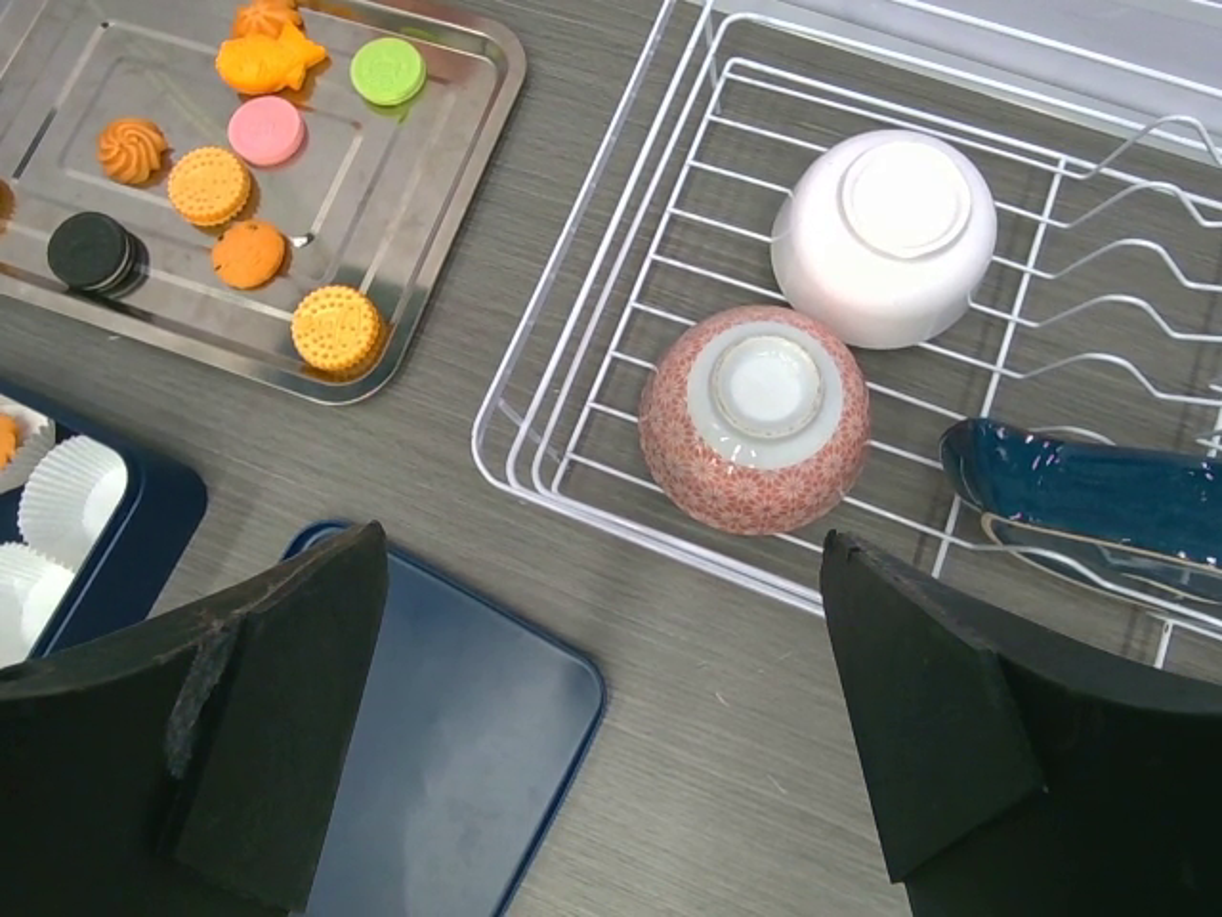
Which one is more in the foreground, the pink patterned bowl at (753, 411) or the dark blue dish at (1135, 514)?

The dark blue dish.

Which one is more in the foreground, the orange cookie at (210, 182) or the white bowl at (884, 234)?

The white bowl.

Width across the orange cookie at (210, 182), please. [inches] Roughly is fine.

About 2 in.

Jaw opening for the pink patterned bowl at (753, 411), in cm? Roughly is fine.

About 11 cm.

